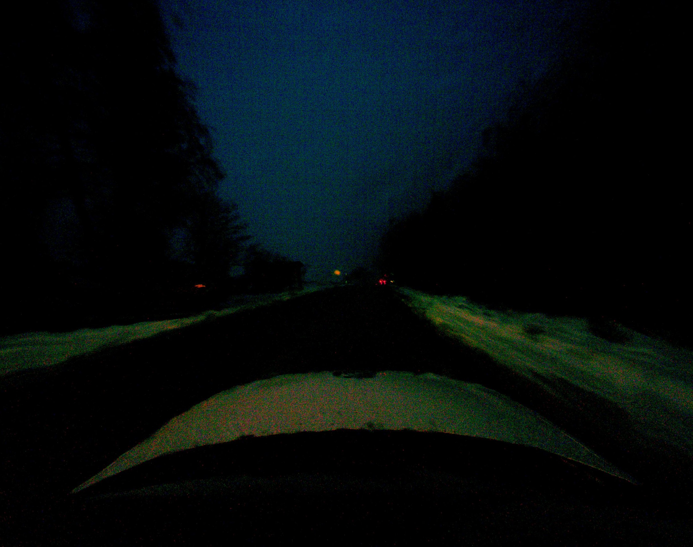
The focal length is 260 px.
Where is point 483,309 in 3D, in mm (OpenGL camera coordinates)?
(4617, -1281, -9061)

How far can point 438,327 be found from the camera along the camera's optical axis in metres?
6.63

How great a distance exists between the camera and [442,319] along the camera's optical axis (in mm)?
7368

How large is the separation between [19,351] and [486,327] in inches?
398

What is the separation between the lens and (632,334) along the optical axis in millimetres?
4647

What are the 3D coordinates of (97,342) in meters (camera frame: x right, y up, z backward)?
(-5.58, -1.54, -5.70)

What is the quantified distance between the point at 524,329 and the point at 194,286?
11545 mm

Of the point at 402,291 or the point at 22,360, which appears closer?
the point at 22,360

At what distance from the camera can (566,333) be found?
515cm

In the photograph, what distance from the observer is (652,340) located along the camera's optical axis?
4.32 m

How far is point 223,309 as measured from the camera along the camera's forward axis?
1107 cm

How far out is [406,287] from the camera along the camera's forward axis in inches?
902

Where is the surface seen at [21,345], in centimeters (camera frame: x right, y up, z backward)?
(-745, -165, -585)

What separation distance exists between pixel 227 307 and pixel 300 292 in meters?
10.6

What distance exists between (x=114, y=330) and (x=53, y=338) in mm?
1140

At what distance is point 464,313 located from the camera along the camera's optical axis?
845 centimetres

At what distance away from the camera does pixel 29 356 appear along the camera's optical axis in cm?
478

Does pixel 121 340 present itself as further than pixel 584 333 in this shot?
Yes

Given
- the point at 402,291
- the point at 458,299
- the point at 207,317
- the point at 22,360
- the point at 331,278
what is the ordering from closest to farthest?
the point at 22,360 → the point at 207,317 → the point at 458,299 → the point at 402,291 → the point at 331,278

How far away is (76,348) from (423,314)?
8.52 metres

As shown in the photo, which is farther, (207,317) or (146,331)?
(207,317)

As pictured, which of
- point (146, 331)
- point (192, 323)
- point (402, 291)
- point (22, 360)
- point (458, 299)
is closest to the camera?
point (22, 360)

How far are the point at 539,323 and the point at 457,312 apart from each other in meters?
2.96
